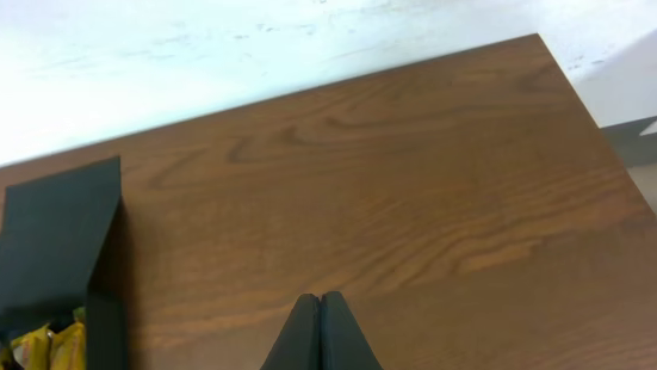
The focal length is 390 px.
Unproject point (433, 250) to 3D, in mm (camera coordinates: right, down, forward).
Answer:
(143, 89, 536)

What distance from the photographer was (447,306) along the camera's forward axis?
0.506 meters

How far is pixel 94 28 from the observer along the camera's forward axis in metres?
0.487

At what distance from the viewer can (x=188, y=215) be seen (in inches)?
23.08

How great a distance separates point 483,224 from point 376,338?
213 mm

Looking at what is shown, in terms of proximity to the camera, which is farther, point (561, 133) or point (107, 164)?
point (107, 164)

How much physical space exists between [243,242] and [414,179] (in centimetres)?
26.8

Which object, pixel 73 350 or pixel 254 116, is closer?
pixel 73 350

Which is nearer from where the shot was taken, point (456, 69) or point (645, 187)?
point (456, 69)

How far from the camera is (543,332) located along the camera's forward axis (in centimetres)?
48.5

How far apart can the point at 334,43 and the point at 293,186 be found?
230 millimetres

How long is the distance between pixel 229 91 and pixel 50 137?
31.9 cm

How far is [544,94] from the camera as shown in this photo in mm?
621

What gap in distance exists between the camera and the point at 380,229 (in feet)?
1.815

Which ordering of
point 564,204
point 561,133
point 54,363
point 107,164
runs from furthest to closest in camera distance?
1. point 107,164
2. point 561,133
3. point 564,204
4. point 54,363

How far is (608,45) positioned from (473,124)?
1.238 feet

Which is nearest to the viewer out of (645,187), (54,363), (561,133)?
(54,363)

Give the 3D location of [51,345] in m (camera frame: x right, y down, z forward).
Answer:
(-0.363, 0.210, 0.493)

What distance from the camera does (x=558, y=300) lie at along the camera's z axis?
19.61 inches

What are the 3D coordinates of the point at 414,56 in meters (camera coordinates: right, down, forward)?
(0.146, -0.219, 0.662)

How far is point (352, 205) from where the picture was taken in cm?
57.1

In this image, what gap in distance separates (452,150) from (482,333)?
25.9 cm

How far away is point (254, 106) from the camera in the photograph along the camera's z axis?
25.97 inches
